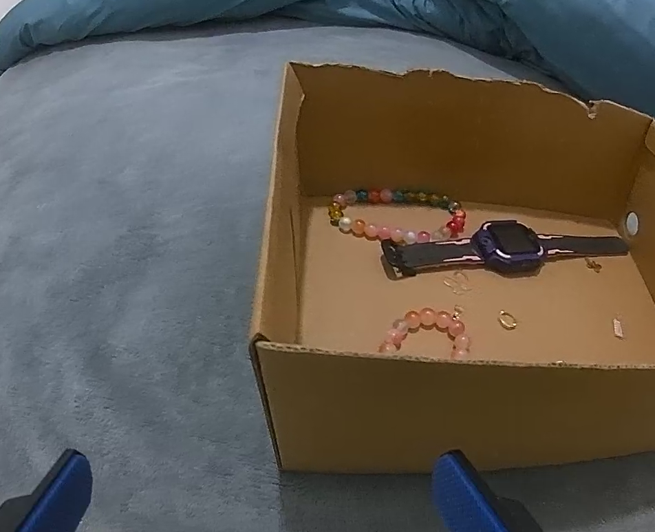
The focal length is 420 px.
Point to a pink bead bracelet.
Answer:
(429, 329)

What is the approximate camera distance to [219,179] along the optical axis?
34.3 cm

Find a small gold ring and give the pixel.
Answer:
(506, 320)

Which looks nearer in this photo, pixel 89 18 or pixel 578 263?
pixel 578 263

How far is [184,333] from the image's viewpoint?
0.24 meters

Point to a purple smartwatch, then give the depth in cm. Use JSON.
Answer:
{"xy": [508, 245], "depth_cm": 27.8}

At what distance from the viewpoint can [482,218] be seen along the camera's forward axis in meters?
0.32

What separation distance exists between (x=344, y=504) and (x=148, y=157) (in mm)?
341

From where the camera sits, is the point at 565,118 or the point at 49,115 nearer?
the point at 565,118

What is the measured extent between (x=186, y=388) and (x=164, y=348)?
31 millimetres

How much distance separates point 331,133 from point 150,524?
267 millimetres

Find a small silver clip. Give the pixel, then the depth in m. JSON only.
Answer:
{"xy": [618, 329], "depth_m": 0.249}

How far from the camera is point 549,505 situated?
0.571ft

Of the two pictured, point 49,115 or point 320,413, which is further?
point 49,115

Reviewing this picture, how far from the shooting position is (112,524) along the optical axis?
0.527ft

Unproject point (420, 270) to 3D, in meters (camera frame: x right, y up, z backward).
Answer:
(0.062, -0.002, -0.278)

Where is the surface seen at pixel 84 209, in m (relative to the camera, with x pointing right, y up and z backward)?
(-0.203, 0.056, -0.318)

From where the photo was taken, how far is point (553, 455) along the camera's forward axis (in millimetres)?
171

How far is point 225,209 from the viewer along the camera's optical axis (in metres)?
0.32

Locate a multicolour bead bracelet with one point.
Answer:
(394,215)

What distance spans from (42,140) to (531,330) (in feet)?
1.74

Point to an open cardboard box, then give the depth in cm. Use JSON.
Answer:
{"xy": [497, 415], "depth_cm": 13.2}

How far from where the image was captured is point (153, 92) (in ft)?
1.56
